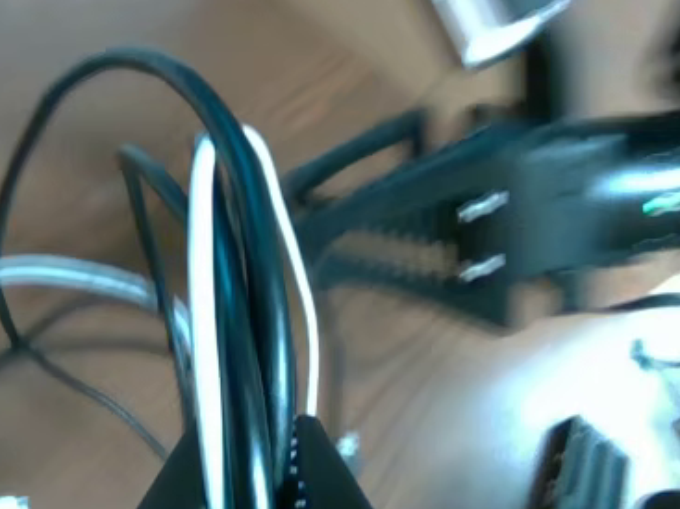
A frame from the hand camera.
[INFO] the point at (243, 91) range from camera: 67.5 cm.
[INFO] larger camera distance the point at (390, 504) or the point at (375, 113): The point at (375, 113).
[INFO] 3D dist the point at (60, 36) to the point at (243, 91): 20.5 cm.
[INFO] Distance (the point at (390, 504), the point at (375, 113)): 50.6 cm.
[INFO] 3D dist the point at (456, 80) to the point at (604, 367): 41.0 cm.
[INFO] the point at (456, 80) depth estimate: 84.5 cm.
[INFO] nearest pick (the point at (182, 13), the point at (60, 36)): The point at (60, 36).
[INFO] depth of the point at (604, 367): 69.7 cm.
